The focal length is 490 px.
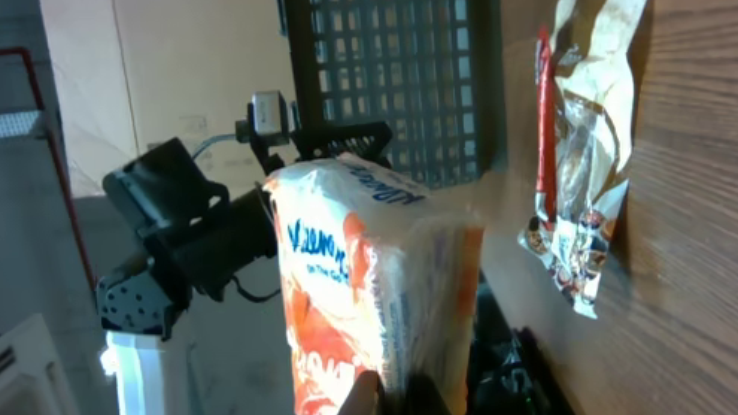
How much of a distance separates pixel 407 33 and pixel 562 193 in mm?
370

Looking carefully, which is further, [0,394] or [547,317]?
[0,394]

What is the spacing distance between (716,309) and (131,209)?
0.413 metres

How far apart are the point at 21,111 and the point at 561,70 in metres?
4.514

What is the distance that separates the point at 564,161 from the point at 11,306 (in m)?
4.854

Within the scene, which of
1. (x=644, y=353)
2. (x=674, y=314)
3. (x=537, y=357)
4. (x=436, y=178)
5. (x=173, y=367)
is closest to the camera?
(x=674, y=314)

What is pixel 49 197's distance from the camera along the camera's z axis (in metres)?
3.934

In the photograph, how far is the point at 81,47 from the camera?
1.164 metres

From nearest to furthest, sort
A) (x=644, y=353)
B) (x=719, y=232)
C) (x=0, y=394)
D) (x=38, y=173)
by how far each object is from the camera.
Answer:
(x=719, y=232) → (x=644, y=353) → (x=0, y=394) → (x=38, y=173)

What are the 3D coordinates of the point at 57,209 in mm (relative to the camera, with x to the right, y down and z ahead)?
(-2442, 21, 3948)

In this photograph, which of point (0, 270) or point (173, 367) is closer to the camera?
point (173, 367)

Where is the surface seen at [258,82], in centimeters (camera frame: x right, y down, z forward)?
(-25.2, -28.7, 114.3)

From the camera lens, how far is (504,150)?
0.671m

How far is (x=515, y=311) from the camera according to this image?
68.9 centimetres

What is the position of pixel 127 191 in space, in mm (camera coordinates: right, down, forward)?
(-195, -12, 405)

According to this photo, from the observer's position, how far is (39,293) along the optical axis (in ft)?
13.258

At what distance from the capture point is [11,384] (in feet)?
11.286

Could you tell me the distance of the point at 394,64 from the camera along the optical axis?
2.096ft

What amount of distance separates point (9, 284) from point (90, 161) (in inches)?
143.60

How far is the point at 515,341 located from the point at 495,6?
0.438m

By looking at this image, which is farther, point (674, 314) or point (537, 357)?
point (537, 357)

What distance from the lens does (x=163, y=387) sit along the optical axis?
474 millimetres

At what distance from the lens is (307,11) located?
624mm
